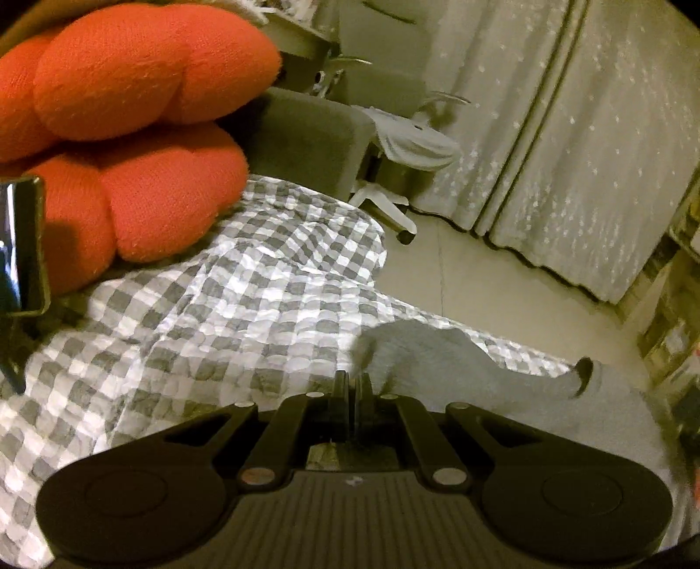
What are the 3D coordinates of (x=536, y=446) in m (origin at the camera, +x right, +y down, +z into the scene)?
(0.046, 0.035, 0.067)

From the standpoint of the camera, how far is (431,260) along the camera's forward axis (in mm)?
1314

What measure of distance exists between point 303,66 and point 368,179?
0.665 meters

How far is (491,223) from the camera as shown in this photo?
1.617m

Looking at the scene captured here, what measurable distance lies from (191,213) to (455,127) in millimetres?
1553

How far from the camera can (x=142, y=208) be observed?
210 mm

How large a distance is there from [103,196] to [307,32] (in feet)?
3.717

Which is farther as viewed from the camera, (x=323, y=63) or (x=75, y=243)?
(x=323, y=63)

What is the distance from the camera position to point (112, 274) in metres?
0.215

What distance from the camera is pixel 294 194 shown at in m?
0.418

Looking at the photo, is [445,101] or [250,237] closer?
[250,237]

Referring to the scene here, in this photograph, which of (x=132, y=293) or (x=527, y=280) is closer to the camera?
(x=132, y=293)

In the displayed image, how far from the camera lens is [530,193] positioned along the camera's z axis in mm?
1465

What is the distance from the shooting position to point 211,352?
19.3cm

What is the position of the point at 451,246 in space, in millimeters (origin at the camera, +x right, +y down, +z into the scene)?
(469, -271, 1490)

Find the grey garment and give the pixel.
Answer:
(437,350)

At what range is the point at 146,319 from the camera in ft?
0.672

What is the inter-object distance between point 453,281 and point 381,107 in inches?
32.30

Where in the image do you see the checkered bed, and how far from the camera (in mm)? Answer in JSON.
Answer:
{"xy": [210, 306], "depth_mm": 235}
